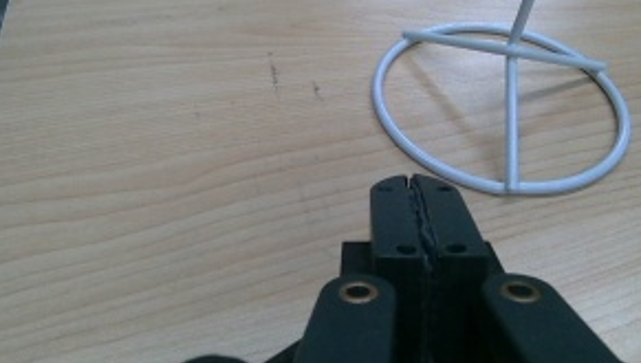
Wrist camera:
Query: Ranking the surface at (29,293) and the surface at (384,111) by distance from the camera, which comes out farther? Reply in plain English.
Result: The surface at (384,111) is further away.
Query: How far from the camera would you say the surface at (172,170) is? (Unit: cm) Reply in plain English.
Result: Close to 22.9 cm.
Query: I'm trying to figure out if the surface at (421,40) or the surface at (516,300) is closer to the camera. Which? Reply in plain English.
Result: That's the surface at (516,300).
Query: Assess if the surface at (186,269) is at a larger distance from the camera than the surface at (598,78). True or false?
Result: False
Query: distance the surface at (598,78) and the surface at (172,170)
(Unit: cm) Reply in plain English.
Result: Around 23.6 cm, point to point.
